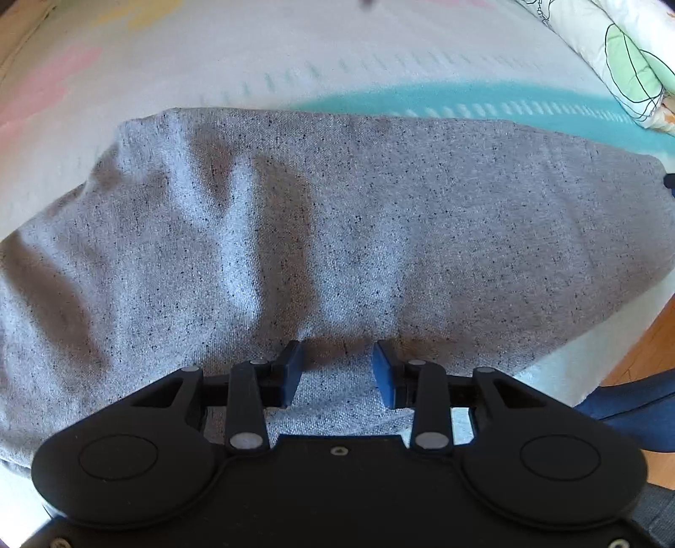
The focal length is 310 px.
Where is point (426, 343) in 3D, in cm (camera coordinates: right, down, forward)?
(4.6, 3.5, 16.4)

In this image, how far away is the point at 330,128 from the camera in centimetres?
18.2

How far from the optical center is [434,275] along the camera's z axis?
17.6cm

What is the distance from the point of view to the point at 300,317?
0.514 ft

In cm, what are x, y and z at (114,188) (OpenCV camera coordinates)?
(-14.7, -5.9, 16.0)

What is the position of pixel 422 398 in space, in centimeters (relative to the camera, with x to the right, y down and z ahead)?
(2.3, 3.3, 8.2)

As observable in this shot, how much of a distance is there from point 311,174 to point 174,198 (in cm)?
8.2

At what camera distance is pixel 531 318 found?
0.18 m

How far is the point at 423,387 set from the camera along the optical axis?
8.8 cm

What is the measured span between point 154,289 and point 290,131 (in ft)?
0.40

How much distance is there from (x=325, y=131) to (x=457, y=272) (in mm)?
118

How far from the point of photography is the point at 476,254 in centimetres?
18.2

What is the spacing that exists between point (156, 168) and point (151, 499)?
0.18m

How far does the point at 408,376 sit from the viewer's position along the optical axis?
0.11 meters

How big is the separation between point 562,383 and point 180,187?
282mm

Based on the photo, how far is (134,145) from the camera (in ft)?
0.53

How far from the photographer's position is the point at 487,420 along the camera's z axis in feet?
0.23

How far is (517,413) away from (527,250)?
157mm
